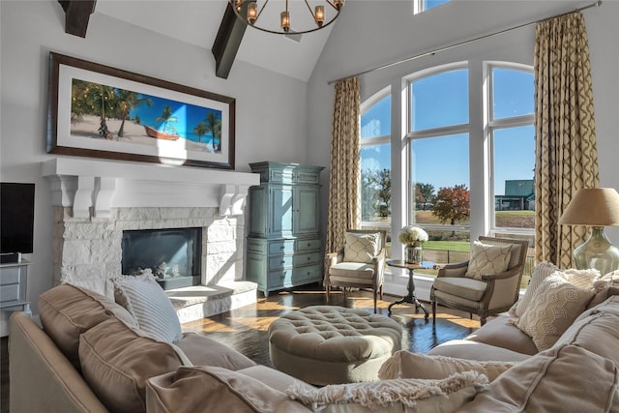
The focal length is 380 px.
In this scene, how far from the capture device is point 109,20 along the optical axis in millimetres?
4406

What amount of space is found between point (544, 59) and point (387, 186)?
2552 millimetres

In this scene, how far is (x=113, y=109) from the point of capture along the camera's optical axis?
445cm

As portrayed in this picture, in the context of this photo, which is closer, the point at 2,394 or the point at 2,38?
the point at 2,394

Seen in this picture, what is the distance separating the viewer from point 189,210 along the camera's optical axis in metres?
4.91

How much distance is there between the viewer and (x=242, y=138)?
580 cm

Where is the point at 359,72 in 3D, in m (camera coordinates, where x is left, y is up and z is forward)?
(-0.78, 2.11, 5.99)

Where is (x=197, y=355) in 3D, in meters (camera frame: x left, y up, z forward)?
(0.58, -0.78, 2.00)

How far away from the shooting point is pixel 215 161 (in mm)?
5410

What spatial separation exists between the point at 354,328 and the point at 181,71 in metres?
4.10

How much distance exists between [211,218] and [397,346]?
3284 mm

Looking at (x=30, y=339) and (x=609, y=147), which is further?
(x=609, y=147)

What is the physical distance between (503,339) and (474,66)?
3780 millimetres

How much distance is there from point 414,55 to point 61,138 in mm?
4514

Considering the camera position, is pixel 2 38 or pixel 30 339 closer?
pixel 30 339

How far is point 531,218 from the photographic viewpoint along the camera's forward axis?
4.57 m

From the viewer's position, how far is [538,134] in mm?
4211

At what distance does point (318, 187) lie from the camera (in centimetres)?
629

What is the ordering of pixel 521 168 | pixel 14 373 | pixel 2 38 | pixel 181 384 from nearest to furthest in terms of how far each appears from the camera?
1. pixel 181 384
2. pixel 14 373
3. pixel 2 38
4. pixel 521 168

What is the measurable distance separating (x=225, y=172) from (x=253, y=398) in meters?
4.46

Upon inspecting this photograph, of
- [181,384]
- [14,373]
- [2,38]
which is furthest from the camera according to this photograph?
[2,38]

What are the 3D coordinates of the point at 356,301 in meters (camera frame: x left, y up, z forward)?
(-0.64, -1.29, 5.21)

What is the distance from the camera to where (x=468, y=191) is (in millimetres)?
5043
